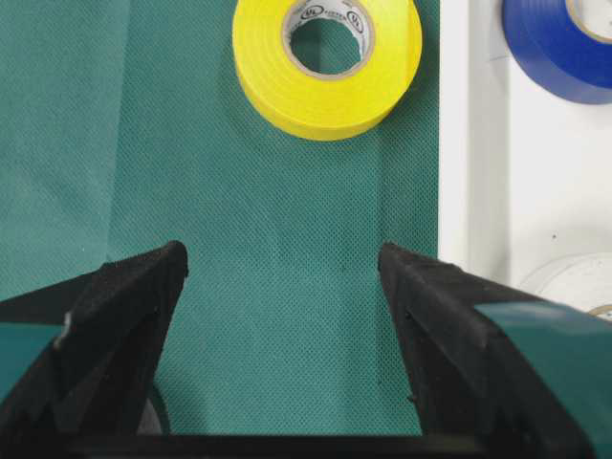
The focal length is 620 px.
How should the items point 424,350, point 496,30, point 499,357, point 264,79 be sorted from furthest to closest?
point 496,30
point 264,79
point 424,350
point 499,357

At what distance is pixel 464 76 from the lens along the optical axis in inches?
8.55

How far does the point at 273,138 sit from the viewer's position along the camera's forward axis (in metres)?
0.255

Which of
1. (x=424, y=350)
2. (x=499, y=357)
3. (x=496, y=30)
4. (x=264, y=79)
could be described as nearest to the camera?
(x=499, y=357)

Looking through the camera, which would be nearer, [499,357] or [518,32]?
[499,357]

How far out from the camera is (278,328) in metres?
0.247

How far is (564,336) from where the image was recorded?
89 mm

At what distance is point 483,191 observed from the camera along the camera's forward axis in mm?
254

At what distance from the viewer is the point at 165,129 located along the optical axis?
0.253 meters

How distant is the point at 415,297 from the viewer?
0.130 metres

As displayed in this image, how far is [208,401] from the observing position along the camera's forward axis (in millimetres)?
242

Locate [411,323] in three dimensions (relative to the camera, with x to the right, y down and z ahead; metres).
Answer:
(0.024, 0.019, 0.136)

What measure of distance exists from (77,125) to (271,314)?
10.8cm

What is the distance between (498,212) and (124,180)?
15.2 centimetres

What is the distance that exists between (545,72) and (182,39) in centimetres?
15.0

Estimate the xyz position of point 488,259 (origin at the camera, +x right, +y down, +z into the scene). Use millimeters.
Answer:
(75, 9, 251)

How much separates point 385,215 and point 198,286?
8.1 centimetres

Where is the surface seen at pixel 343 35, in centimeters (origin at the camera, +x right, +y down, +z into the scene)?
(1.8, -8.5, 26.1)

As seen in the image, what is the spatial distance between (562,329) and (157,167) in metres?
0.191

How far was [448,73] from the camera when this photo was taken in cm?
21.8

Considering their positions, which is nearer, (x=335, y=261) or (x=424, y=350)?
(x=424, y=350)

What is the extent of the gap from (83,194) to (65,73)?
5.1 cm

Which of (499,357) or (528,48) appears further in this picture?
(528,48)
